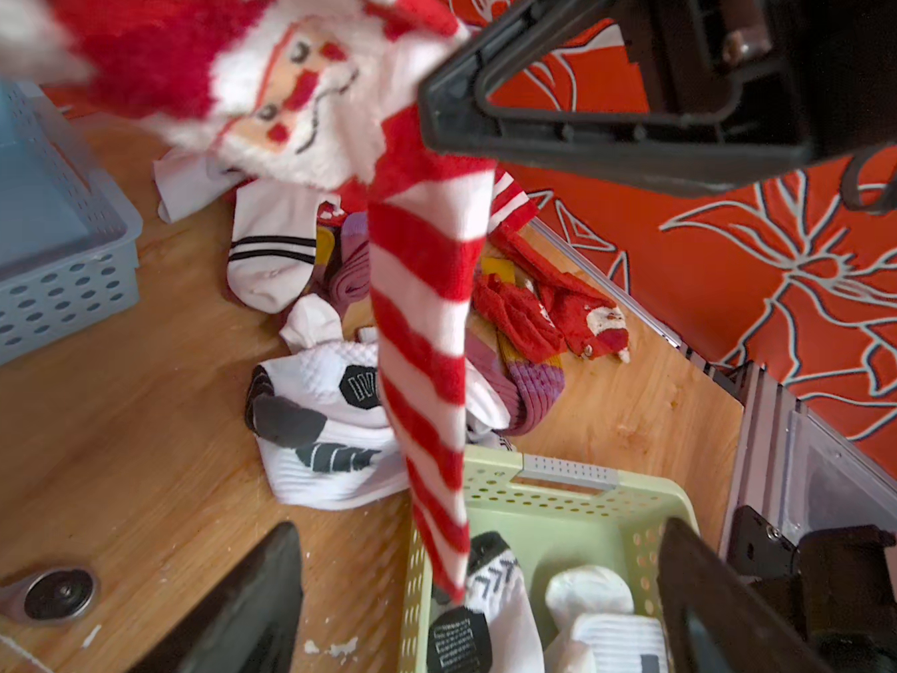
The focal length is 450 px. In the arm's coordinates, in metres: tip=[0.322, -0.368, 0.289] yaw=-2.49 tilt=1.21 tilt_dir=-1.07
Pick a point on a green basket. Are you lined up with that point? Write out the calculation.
Green basket: pixel (565, 530)
Spot straight below the gripper: (330, 650)
Offset right in the image ≈ 0.175 m
Offset up in the image ≈ 0.078 m
Image right, in the arm's axes = (cos(yaw), sin(yaw)) = (cos(-2.49), sin(-2.49)) = (-0.795, -0.606)
Image up, in the arm's axes = (-sin(yaw), cos(yaw)) = (0.606, -0.795)
Move = offset right × image right + offset up × image up = 0.175 × (-0.795, -0.606) + 0.078 × (0.606, -0.795) = (-0.092, -0.168) m
New position = tip + move = (0.322, -0.368) + (-0.092, -0.168) = (0.230, -0.536) m
Length of the move = √((-0.092)² + (-0.168)²) = 0.192 m
Lined up (within 0.02 m)? 0.192 ≥ 0.02, so no
